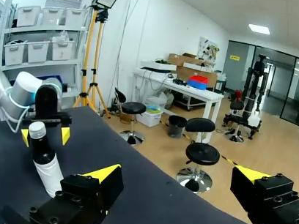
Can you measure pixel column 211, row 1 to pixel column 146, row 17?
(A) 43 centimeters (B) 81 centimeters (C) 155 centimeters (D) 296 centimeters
(C) 155 centimeters
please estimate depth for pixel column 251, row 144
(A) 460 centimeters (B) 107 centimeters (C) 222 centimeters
(C) 222 centimeters
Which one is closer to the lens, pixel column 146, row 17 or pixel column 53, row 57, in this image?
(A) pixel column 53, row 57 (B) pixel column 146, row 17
(A) pixel column 53, row 57
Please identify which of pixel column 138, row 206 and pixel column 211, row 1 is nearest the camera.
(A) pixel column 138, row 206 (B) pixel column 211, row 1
(A) pixel column 138, row 206
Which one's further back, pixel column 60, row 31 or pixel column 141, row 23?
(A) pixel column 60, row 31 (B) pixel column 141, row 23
(B) pixel column 141, row 23
